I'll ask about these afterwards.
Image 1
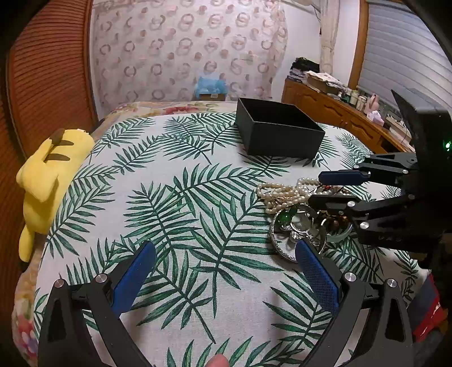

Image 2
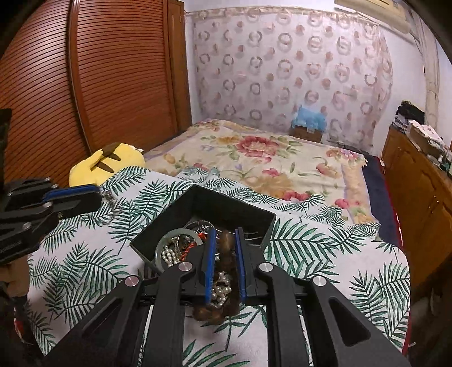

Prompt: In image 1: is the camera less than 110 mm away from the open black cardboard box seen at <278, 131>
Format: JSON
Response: {"answer": false}

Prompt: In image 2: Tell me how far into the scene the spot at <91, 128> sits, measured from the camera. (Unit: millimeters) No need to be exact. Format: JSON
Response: {"answer_mm": 654}

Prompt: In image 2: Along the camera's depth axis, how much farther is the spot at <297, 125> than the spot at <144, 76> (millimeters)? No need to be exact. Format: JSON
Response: {"answer_mm": 754}

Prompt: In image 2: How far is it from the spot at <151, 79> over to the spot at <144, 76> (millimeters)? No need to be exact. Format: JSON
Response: {"answer_mm": 61}

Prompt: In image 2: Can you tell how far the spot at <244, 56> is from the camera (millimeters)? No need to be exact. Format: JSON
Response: {"answer_mm": 1495}

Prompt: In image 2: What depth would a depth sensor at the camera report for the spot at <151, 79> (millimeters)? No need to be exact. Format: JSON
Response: {"answer_mm": 905}

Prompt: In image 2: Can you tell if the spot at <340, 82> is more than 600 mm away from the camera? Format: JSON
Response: {"answer": true}

